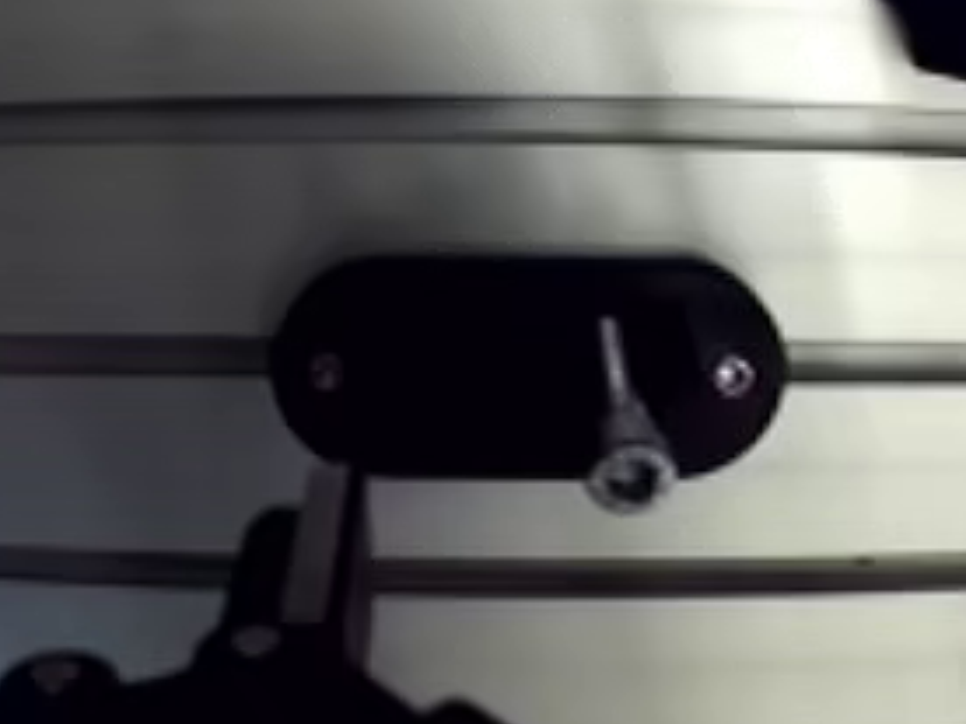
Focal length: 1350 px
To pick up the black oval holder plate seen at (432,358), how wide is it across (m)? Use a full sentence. The black oval holder plate seen at (432,358) has a width of 0.044 m.
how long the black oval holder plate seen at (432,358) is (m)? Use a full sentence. The span of the black oval holder plate seen at (432,358) along its longest direction is 0.104 m.
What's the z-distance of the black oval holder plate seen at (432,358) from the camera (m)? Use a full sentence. The range from the camera to the black oval holder plate seen at (432,358) is 0.264 m.
